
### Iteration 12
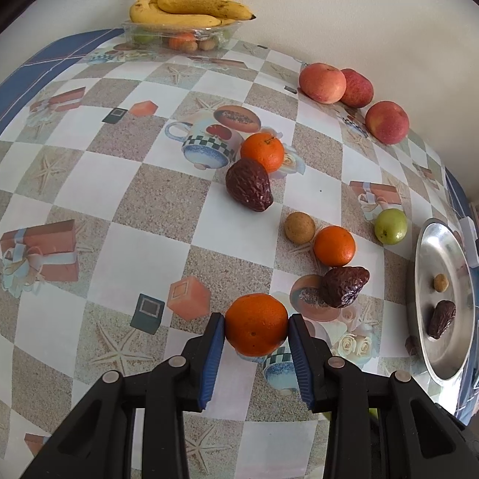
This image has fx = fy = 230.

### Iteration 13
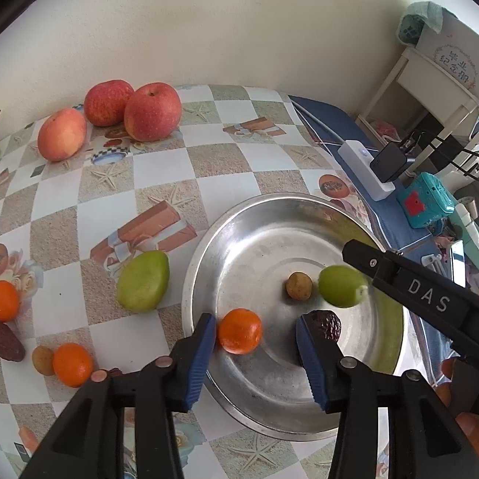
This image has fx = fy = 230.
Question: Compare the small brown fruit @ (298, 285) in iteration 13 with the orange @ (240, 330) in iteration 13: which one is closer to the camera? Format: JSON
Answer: {"result": "orange"}

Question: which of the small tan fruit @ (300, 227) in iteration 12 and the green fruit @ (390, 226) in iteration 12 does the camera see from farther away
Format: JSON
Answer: {"result": "green fruit"}

